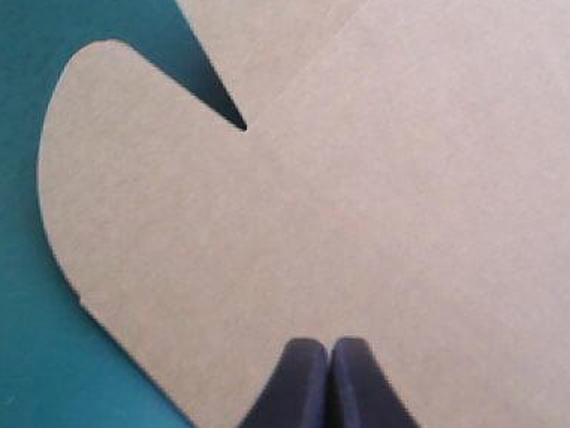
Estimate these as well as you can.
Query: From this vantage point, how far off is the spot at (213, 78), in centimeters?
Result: 38.7 centimeters
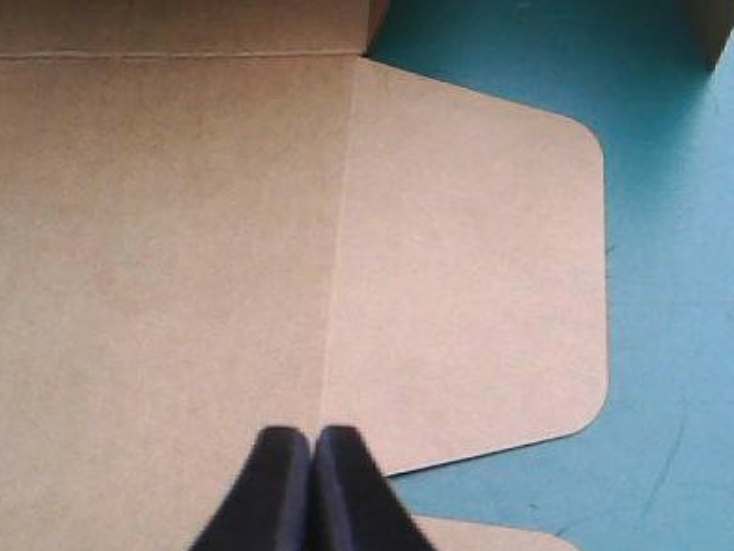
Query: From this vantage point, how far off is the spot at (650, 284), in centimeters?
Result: 33.5 centimeters
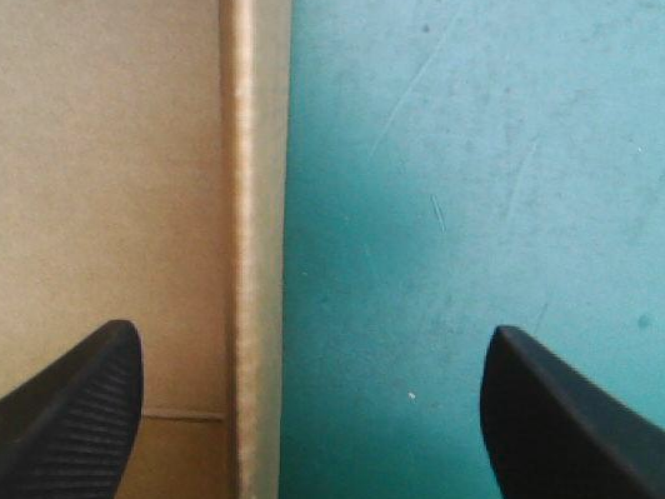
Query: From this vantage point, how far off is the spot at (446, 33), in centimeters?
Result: 18.7 centimeters
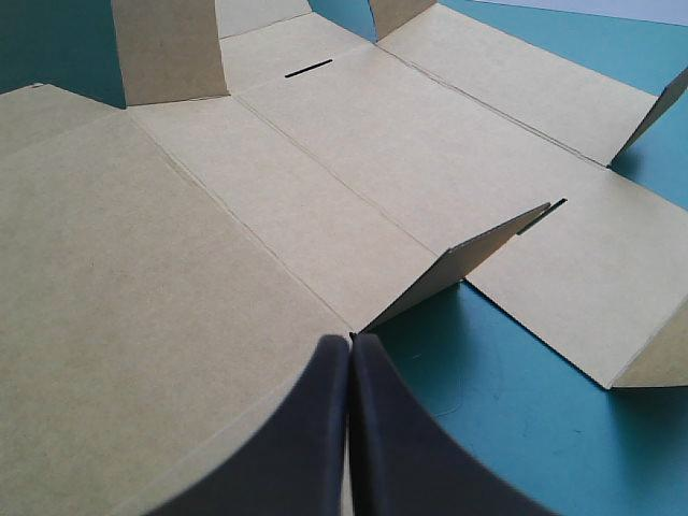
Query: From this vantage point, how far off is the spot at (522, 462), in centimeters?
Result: 25.9 centimeters
